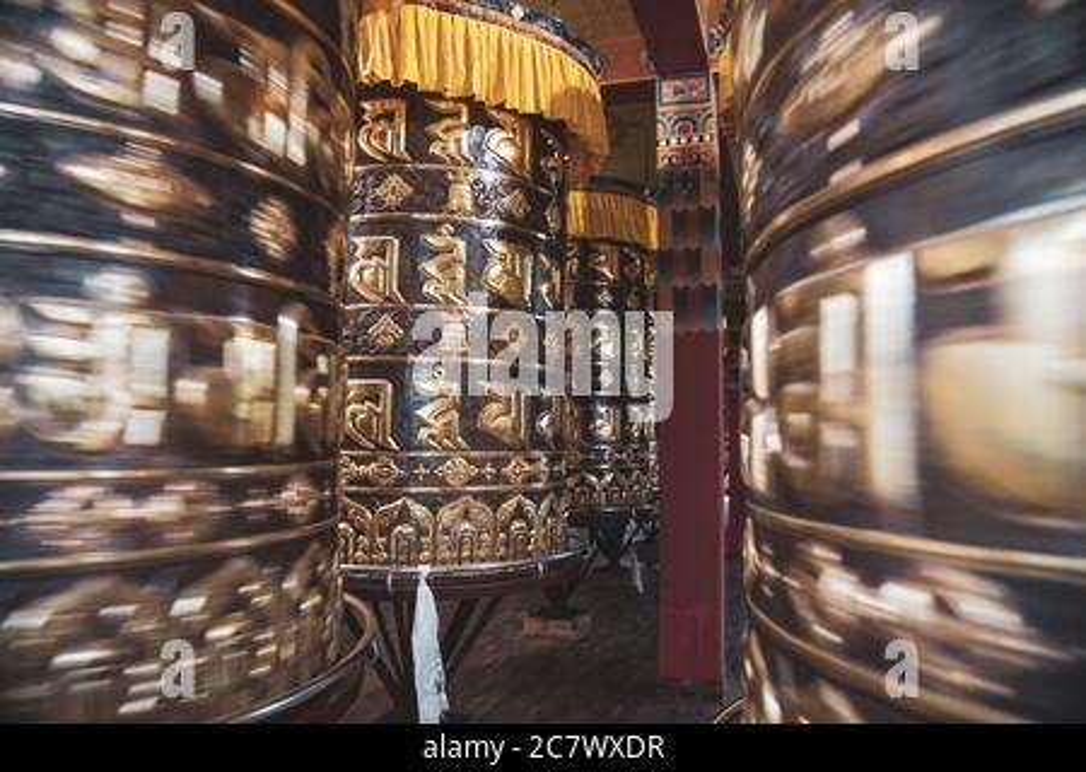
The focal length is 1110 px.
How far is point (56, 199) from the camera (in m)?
1.69
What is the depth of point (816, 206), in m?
1.59
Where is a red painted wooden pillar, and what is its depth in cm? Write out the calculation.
Location: (691, 387)
Opposite edges: (691, 78), (691, 681)
Size in the image = 681 - 78 = 603 px
Physical size ~ 211.0 cm
Depth = focal length * physical size / size in the image = 1110 * 211.0 / 603 = 388.4 cm
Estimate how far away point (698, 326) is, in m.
3.90
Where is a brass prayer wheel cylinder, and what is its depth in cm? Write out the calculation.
Location: (462, 271)
Opposite edges: (447, 565), (452, 102)
Size in the image = sqrt((452 - 447)**2 + (565 - 102)**2) = 463 px
Physical size ~ 126.9 cm
Depth = focal length * physical size / size in the image = 1110 * 126.9 / 463 = 304.2 cm
